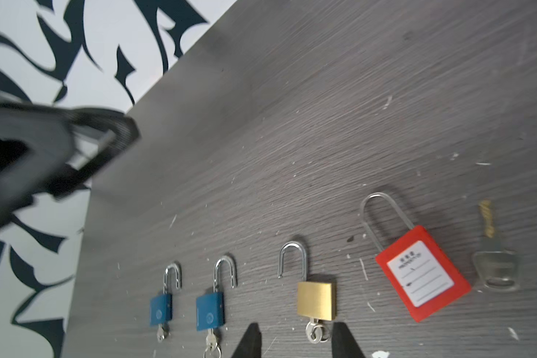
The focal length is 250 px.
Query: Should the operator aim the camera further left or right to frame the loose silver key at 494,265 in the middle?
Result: Right.
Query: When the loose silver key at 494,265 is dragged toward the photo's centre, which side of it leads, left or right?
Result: Left.
